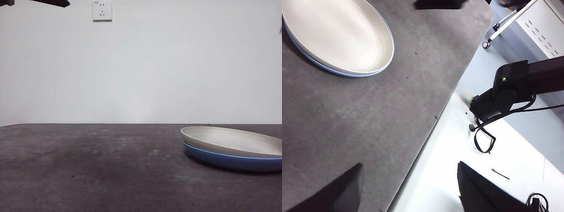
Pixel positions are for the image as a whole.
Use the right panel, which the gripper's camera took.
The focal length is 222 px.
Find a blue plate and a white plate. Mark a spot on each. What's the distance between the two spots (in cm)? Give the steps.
Blue plate: at (356, 74), depth ≈ 39.1 cm
White plate: at (338, 34), depth ≈ 42.0 cm
Offset across the image ≈ 8.9 cm
Depth offset = 42.0 − 39.1 = 2.9 cm
Total distance = √(offset across the image² + depth offset²) = √(8.9² + 2.9²) = 9.4 cm
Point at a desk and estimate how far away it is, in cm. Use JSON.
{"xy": [325, 134], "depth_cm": 33.6}
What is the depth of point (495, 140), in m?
0.540
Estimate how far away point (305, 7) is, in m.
0.398
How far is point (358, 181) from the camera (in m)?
0.113
